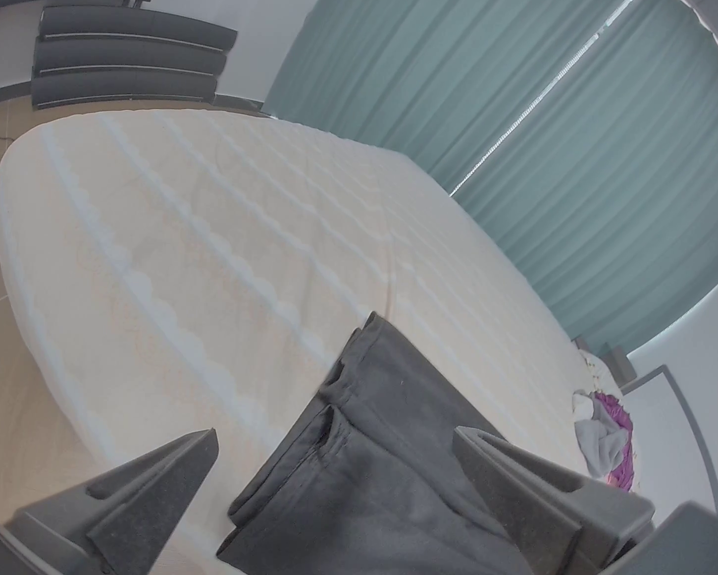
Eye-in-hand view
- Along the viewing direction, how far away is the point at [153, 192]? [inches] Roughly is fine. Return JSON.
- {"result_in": 7}
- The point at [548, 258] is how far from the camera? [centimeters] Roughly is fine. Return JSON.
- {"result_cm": 144}
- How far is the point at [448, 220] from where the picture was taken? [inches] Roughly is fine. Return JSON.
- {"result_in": 31}
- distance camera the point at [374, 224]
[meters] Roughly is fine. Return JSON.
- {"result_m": 0.41}
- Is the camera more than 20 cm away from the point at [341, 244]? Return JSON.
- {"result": true}
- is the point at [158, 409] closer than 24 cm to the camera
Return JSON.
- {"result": true}
